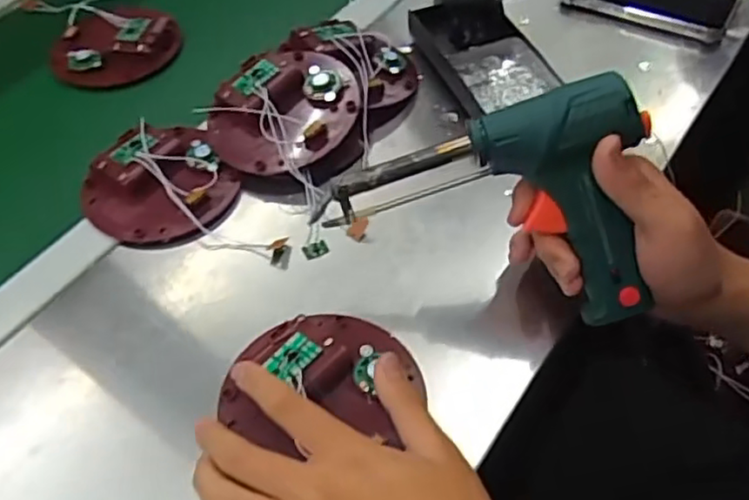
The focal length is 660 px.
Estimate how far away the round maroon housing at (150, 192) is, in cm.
50.1
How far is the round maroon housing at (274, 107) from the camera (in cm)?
52.5
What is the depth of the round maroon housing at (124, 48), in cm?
61.9
